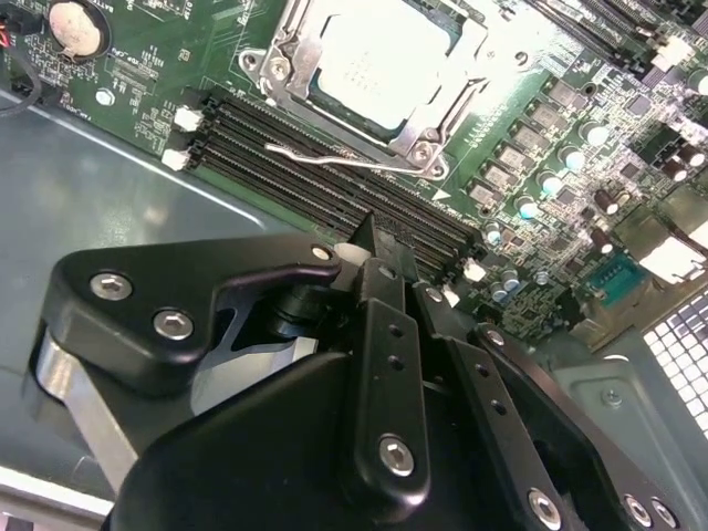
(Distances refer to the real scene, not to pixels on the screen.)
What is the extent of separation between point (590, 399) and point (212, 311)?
0.18 meters

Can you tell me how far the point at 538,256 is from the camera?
229mm

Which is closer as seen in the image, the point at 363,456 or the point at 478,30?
the point at 363,456

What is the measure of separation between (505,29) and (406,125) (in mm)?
51

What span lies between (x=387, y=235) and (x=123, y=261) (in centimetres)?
9.4

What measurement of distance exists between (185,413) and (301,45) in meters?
0.15

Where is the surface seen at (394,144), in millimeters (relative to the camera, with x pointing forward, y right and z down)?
(193, 18, -52)

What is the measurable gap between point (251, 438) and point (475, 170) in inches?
6.74

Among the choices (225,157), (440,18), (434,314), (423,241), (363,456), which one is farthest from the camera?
(423,241)

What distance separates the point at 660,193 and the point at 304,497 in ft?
0.71

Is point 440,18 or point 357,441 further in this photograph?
point 440,18

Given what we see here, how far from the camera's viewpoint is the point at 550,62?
0.572 ft

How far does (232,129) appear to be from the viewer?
0.649ft

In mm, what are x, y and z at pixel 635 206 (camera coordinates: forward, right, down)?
(207, 135, -27)

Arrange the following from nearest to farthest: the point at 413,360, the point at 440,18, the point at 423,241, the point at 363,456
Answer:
the point at 363,456, the point at 413,360, the point at 440,18, the point at 423,241

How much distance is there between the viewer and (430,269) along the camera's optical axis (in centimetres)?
23.5

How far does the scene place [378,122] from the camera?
18.7 cm

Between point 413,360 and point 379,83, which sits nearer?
point 413,360

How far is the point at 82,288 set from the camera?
2.73 inches

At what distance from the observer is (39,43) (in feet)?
0.61

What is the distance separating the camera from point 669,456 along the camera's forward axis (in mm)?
165

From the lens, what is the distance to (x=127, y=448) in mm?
63

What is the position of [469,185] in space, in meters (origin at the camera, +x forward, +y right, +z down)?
(0.206, 0.055, -0.036)
